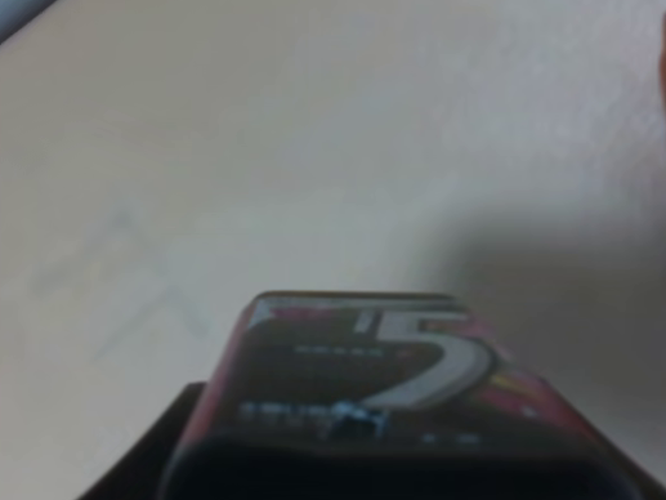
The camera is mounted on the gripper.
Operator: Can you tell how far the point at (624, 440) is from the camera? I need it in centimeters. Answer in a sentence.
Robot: From the viewpoint of this photo, the point at (624, 440) is 25.5cm away.
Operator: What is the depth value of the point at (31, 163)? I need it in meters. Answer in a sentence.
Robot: The distance from the camera to the point at (31, 163) is 0.269m.
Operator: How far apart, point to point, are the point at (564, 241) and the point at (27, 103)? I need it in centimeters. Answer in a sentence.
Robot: The straight-line distance between the point at (564, 241) and the point at (27, 103) is 18.9cm.
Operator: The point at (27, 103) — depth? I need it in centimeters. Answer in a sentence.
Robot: The point at (27, 103) sits 27.1cm from the camera.
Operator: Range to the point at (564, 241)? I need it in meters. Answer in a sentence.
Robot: Relative to the camera, the point at (564, 241) sits at a depth of 0.261m.
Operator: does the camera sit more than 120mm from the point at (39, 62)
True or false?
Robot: True
